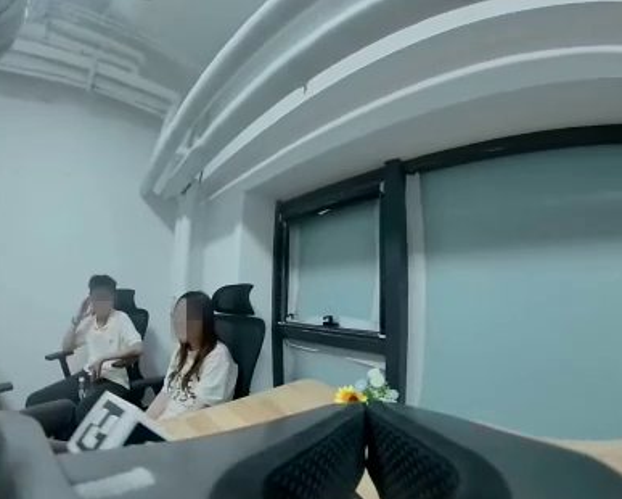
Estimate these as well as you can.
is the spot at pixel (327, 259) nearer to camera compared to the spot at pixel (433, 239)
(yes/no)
no
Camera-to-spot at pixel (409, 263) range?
about 109.0 centimeters
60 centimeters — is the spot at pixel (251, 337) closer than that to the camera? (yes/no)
no
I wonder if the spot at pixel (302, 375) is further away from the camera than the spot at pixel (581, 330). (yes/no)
yes
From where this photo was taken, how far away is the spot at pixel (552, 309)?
about 60.7 centimeters
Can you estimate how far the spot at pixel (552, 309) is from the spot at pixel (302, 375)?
about 150.2 centimeters
